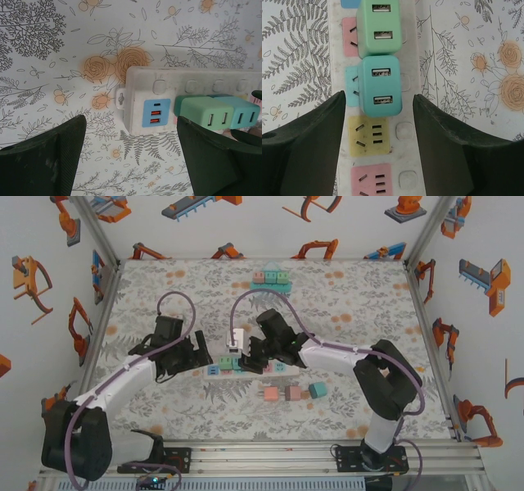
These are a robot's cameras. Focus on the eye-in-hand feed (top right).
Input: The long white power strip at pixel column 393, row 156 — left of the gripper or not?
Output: No
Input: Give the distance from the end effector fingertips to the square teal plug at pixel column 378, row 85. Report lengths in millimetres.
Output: 15
